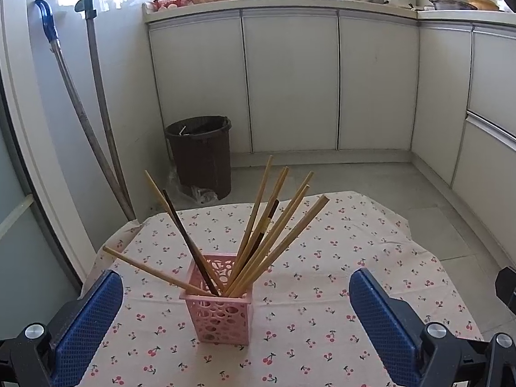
With the small pink lattice plastic basket at [218, 319] as reference, camera depth of the dark bin at [198, 141]: farther.
Sliding the dark bin at [198, 141] over to the small pink lattice plastic basket at [218, 319] would move it in the image in this vertical direction: down.
